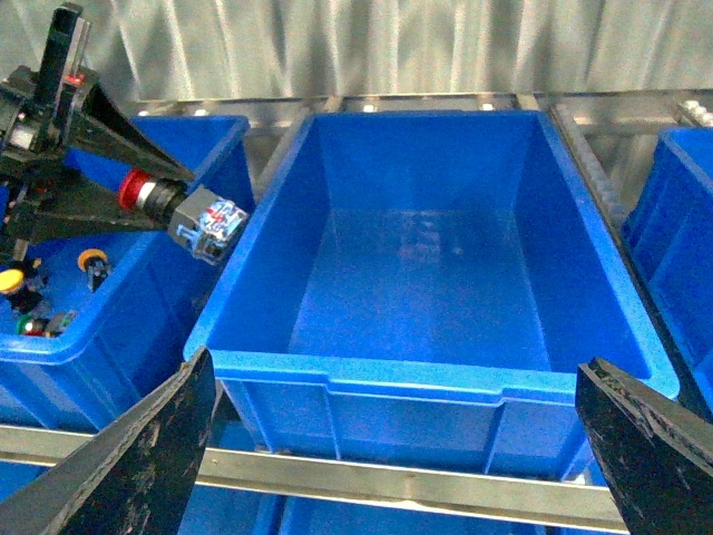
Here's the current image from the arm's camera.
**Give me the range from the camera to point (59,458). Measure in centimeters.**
45.2

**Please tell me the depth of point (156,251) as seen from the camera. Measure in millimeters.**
415

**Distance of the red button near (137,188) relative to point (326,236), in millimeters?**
480

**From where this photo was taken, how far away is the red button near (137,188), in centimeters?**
27.8

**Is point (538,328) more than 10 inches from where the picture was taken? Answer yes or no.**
Yes

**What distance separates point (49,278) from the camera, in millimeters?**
663

